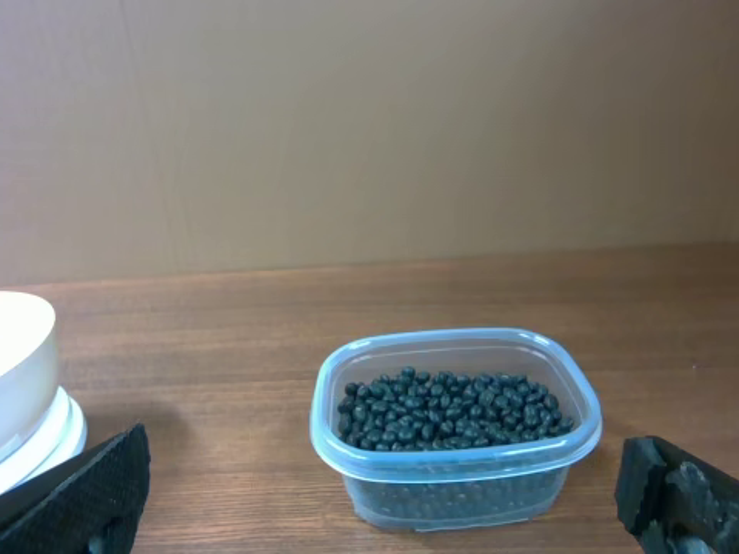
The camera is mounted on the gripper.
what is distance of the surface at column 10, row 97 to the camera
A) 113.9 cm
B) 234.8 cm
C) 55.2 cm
C
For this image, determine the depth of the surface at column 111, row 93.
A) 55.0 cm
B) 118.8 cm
A
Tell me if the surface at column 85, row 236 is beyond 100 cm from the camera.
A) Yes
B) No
B
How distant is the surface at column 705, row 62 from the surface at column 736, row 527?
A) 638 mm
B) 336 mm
A
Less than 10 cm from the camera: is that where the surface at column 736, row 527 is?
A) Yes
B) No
A
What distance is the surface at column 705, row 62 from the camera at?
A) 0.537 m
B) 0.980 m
A
